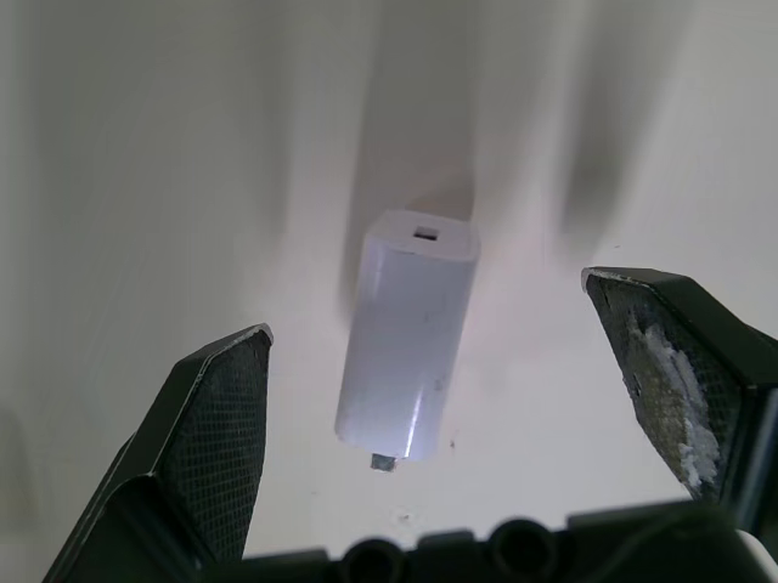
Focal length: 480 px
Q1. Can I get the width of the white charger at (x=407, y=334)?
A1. approximately 2.2 cm

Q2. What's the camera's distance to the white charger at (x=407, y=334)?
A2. approximately 9.7 cm

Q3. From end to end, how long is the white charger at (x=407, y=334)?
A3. approximately 5.2 cm

